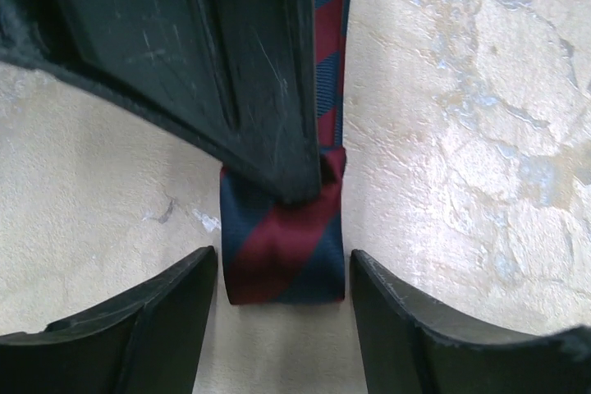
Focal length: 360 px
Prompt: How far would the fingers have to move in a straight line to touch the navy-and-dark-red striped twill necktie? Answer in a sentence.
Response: I'd put it at 1.2 inches.

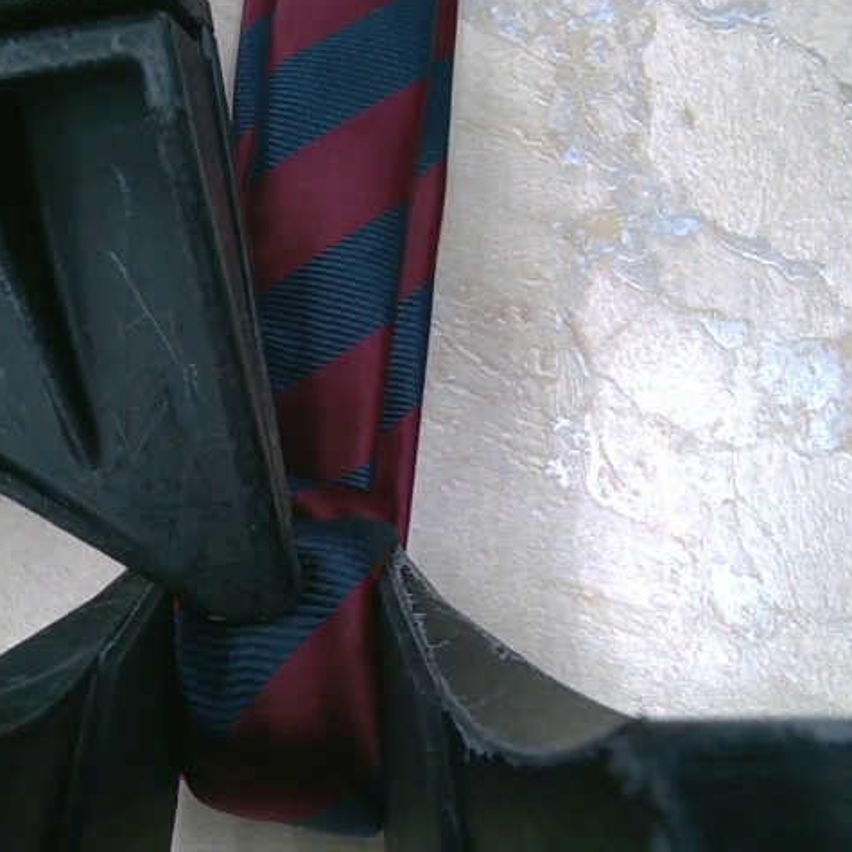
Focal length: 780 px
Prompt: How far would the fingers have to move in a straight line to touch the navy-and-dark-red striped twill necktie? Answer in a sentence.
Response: I'd put it at 4.2 inches.

